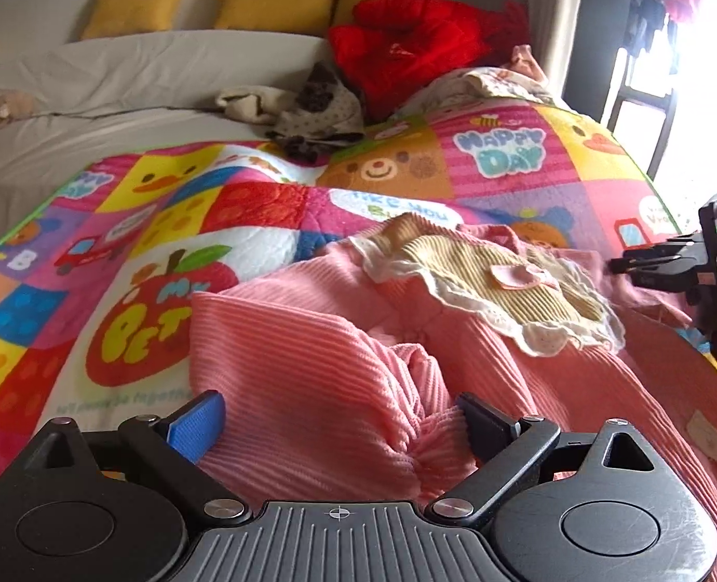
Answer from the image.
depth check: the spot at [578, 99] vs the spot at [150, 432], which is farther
the spot at [578, 99]
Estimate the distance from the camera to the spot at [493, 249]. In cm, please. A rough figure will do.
29 cm
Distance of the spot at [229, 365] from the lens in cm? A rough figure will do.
16 cm
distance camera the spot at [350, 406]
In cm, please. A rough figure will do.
13 cm
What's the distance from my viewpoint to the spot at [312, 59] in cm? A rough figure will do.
101 cm
